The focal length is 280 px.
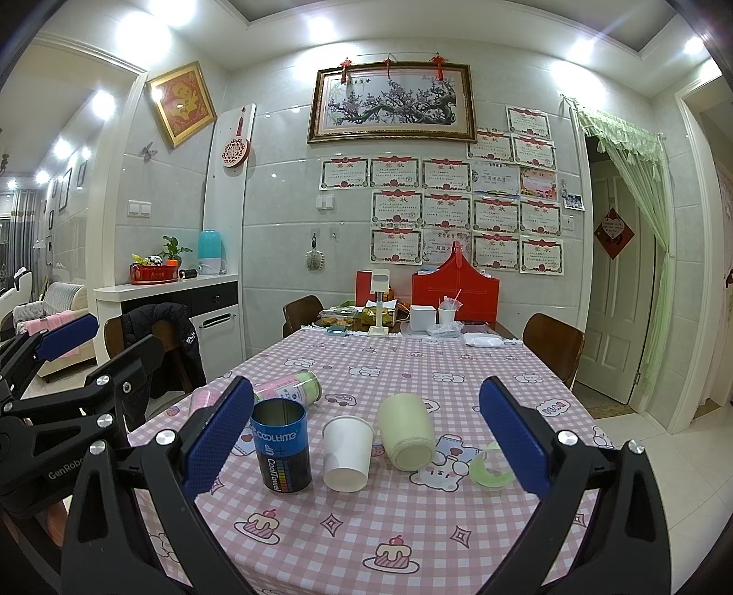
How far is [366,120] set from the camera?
4.535ft

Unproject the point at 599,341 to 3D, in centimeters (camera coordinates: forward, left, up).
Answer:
(175.8, -198.5, -36.2)

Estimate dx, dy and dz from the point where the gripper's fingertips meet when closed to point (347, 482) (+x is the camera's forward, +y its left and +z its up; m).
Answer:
(0.156, 0.022, -0.181)

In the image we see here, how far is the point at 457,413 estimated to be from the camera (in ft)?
1.590

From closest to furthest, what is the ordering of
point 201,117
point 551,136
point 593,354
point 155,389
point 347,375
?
point 347,375 < point 155,389 < point 551,136 < point 201,117 < point 593,354

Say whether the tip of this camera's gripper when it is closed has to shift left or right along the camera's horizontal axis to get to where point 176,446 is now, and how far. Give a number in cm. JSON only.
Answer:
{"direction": "left", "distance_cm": 5.6}

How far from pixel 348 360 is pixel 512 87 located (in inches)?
69.72

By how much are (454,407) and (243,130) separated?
6.359 feet

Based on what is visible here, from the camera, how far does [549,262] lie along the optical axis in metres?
1.303

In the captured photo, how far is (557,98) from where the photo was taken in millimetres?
1109

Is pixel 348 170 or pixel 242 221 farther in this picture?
pixel 242 221

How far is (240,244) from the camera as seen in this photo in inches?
64.72

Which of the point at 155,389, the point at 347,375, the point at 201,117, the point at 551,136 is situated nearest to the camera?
the point at 347,375

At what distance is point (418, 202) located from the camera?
4.631 ft

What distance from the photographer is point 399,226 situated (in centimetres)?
145.1

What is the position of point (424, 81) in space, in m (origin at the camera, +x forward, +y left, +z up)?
(1.271, -0.352, 1.272)

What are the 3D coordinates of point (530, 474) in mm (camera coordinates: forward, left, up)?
(63, -50, -53)

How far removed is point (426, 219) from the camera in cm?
141.7

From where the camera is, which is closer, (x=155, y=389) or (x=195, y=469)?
(x=195, y=469)

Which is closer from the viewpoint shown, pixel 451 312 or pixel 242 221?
pixel 451 312

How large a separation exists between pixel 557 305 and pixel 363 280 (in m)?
1.096

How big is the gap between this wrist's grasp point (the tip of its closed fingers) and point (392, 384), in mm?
513

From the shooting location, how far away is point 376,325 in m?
1.032

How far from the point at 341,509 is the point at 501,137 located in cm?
170.3

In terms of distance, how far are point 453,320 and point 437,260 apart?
456mm

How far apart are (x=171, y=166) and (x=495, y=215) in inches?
74.67

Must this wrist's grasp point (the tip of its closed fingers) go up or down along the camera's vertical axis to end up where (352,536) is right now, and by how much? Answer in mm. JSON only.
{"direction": "down", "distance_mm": 215}
